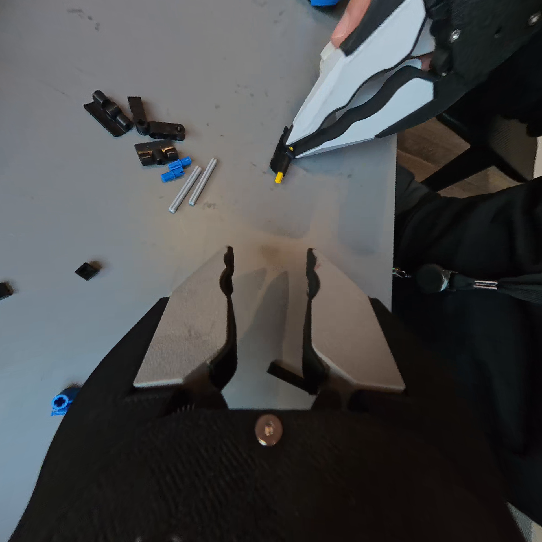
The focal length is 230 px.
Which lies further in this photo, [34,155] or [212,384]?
[34,155]

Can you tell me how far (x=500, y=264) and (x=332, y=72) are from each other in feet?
0.808

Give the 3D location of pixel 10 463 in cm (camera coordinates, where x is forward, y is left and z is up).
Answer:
(11.9, 13.6, -10.1)

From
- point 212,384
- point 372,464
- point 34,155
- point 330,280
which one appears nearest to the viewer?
point 372,464

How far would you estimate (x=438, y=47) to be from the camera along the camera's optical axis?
14.4 cm

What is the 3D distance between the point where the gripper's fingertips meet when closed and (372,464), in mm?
122

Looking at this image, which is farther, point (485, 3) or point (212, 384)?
point (485, 3)

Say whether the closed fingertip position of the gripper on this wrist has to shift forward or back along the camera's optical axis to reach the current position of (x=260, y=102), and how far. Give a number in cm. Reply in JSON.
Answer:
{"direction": "forward", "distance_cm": 3.9}

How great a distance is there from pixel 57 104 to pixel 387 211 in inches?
10.72

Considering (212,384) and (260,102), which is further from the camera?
(260,102)

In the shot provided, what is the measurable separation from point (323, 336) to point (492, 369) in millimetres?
260

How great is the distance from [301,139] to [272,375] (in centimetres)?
18.5

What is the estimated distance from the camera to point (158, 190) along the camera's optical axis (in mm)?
157

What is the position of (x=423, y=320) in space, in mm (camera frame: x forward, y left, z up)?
(267, -179, -58)

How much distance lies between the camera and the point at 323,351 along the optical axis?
0.233 feet

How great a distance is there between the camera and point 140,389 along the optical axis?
0.062 meters

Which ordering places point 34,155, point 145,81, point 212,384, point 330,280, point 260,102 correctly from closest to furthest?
point 212,384 → point 330,280 → point 34,155 → point 145,81 → point 260,102

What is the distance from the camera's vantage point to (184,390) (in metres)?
0.062

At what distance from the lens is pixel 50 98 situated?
0.453 ft

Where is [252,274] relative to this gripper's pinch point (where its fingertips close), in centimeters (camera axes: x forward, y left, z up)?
(2.4, 1.4, -1.8)

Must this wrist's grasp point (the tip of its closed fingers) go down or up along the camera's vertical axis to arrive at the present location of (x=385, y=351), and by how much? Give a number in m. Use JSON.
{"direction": "down", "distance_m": 0.040}

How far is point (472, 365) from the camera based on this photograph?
9.23 inches

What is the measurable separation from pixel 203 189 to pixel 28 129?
101 mm

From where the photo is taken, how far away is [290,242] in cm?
19.1

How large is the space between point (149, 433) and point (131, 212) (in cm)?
14.1

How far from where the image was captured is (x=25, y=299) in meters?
0.127

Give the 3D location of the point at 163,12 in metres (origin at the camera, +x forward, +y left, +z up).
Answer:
(0.167, 0.079, 0.190)
